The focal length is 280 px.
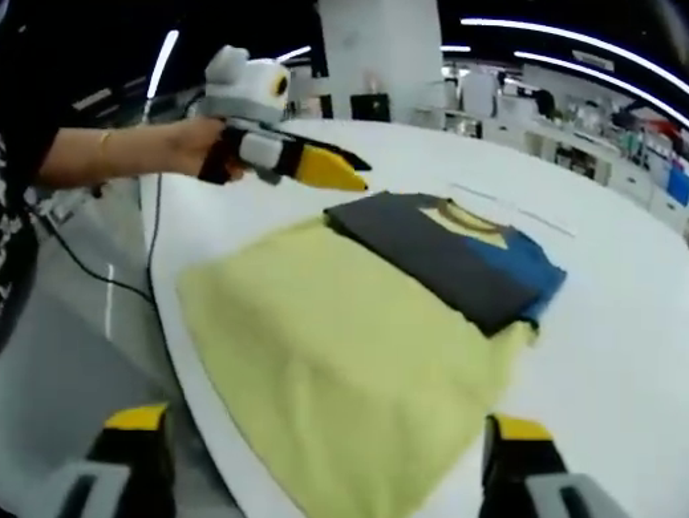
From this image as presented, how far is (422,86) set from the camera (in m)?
2.309

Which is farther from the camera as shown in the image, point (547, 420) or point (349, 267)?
point (349, 267)

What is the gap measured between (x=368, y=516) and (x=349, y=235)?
327mm

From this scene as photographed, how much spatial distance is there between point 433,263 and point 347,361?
15.9 centimetres

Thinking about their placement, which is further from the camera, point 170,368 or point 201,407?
point 170,368

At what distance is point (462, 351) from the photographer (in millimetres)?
214

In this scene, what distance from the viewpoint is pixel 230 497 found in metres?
0.131

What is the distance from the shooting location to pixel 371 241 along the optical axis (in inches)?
14.17

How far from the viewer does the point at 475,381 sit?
18.8cm

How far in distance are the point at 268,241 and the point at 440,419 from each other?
321 millimetres

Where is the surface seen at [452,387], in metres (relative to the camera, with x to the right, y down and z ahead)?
(0.085, 0.097, 0.189)

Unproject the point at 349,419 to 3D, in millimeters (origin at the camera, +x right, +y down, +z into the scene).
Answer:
(5, 115, 179)

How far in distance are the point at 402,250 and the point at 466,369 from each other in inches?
6.86

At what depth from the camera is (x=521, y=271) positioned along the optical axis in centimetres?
29.1

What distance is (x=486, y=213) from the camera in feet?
1.416

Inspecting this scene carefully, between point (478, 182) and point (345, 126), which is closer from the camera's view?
point (478, 182)

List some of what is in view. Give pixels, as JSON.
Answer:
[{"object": "white table", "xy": [631, 340]}]

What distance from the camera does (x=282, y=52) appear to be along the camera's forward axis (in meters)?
4.067
